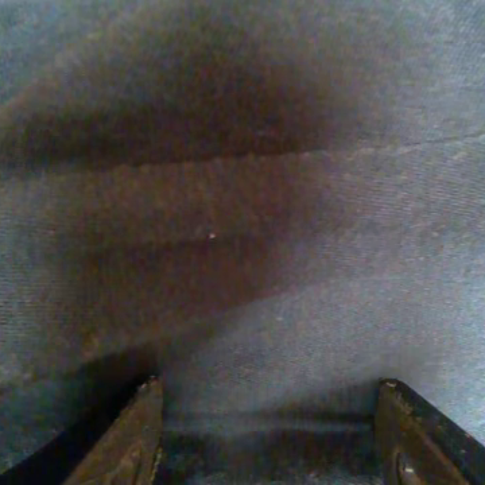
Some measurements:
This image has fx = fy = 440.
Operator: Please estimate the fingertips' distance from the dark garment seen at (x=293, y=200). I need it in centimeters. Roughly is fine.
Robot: 4 cm
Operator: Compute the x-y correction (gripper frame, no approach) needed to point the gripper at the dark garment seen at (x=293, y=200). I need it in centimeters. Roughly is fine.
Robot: 1 cm right; 4 cm up
